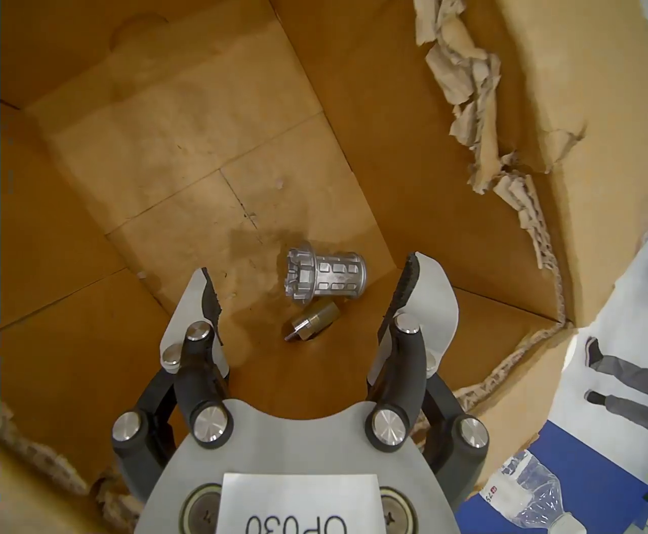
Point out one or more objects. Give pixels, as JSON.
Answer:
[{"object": "white printed code sticker", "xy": [301, 500]}, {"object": "small grey metal stud", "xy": [312, 324]}]

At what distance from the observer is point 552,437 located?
0.557 m

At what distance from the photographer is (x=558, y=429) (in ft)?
1.843

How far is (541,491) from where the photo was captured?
23.2 cm
